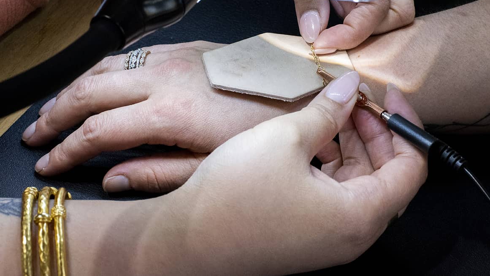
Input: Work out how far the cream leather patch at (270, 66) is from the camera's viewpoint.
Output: Close to 50.0 cm.
